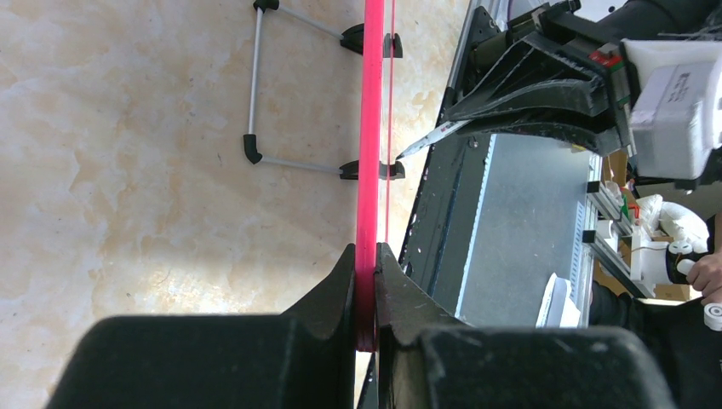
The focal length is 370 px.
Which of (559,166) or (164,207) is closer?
(164,207)

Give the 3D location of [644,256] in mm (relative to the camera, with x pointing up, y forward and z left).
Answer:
(-137, 948, -722)

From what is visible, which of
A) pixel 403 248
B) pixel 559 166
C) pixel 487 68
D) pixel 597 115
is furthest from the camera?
pixel 559 166

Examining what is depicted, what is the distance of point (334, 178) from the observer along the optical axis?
38.3cm

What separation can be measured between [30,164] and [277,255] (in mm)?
182

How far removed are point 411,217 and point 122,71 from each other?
1.057 ft

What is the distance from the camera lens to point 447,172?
1.665ft

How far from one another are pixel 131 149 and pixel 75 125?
0.04 m

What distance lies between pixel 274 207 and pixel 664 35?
308mm

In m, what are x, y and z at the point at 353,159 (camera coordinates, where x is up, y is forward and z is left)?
(0.048, 0.401, 0.014)

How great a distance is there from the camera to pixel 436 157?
1.624ft

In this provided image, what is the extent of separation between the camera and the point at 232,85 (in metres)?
0.32

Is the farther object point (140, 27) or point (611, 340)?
point (140, 27)

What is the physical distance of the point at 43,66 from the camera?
0.24 metres

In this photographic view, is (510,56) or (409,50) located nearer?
(510,56)

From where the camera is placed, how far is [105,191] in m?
0.25

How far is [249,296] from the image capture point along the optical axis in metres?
0.31

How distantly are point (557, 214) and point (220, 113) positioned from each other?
2.190ft

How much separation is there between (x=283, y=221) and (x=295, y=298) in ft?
0.24

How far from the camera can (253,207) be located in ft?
1.06

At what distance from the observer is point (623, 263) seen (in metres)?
0.91

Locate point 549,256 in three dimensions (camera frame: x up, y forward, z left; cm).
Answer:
(-10.0, 69.6, -34.7)

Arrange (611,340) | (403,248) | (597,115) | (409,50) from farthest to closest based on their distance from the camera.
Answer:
1. (409,50)
2. (403,248)
3. (597,115)
4. (611,340)
